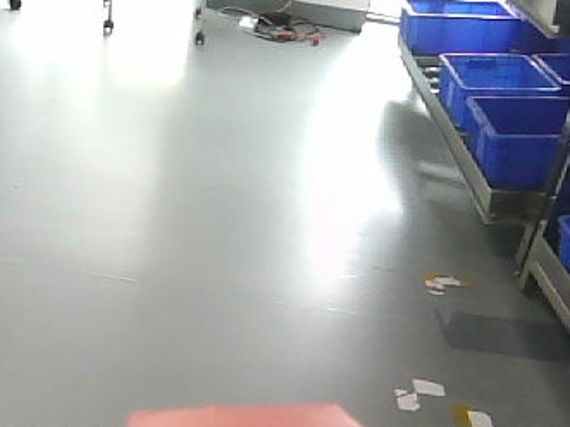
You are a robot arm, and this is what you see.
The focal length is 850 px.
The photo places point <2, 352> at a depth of 1.7 m.
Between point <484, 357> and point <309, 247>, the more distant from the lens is point <309, 247>.
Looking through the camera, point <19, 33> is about 3.7 m away.
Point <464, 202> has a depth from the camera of 2.9 m.
